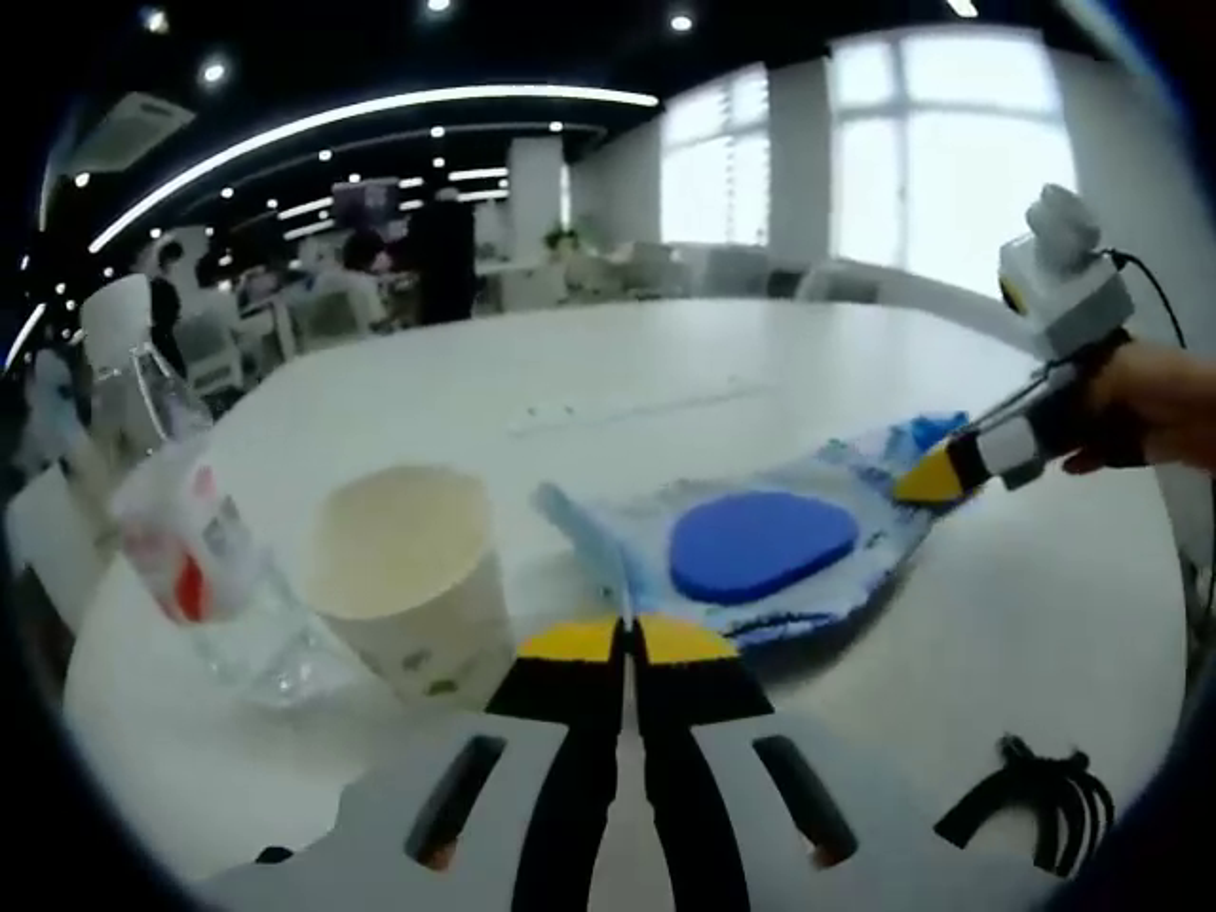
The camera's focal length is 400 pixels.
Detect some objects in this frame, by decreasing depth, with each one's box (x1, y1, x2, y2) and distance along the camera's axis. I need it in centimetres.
1. white chair: [562, 251, 623, 304], 303.0 cm
2. white chair: [496, 262, 568, 314], 278.6 cm
3. white chair: [619, 243, 690, 298], 272.5 cm
4. white chair: [697, 245, 771, 298], 227.5 cm
5. white chair: [293, 291, 365, 352], 173.1 cm
6. blue oval object: [669, 492, 859, 606], 17.7 cm
7. white paper cup: [310, 466, 513, 709], 11.0 cm

